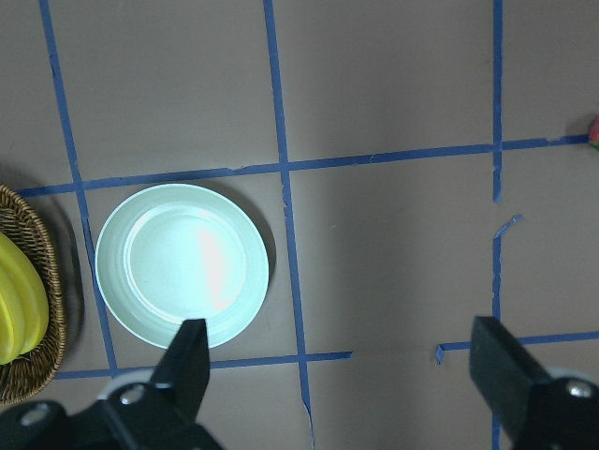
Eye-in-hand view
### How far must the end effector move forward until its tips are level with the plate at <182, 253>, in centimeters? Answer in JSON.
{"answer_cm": 34.1}

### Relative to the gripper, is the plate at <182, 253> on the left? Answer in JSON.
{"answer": true}

